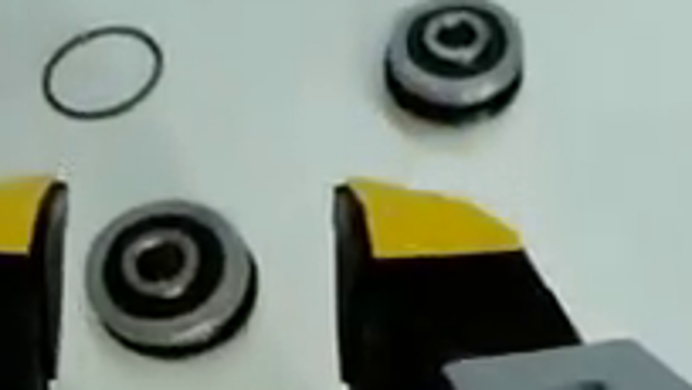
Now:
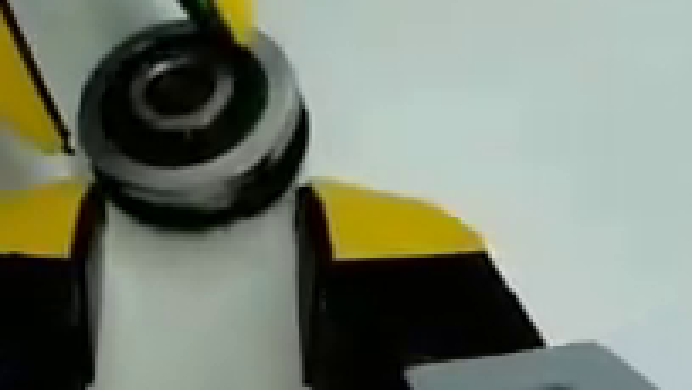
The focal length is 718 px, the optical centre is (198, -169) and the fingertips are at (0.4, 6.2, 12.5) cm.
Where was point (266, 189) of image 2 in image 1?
[230, 327]
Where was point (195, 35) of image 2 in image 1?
[170, 217]
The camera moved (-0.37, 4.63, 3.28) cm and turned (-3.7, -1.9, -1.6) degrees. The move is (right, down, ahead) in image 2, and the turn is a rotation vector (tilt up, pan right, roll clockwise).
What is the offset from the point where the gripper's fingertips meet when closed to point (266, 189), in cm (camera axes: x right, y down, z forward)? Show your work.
Same point in image 1: (230, 327)
Lens distortion: too large to triangulate
Depth ≈ 11.6 cm
Right of the camera ≈ 1.2 cm
Down from the camera ≈ 6.4 cm
Offset = (right, down, depth) - fingertips = (1.2, 6.4, 11.6) - (0.4, 6.2, 12.5) = (0.8, 0.2, -0.9) cm
Between the fingers? yes
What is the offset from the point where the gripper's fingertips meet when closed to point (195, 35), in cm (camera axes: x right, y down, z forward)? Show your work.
Same point in image 1: (170, 217)
Lens distortion: too large to triangulate
Depth ≈ 13.6 cm
Right of the camera = (x - centre x) × depth / focal length = (195 - 198) × 13.6 / 718 = -0.1 cm
Down from the camera = (y - centre y) × depth / focal length = (35 - (-169)) × 13.6 / 718 = 3.9 cm
Offset = (right, down, depth) - fingertips = (-0.1, 3.9, 13.6) - (0.4, 6.2, 12.5) = (-0.5, -2.3, 1.1) cm
Between the fingers? no
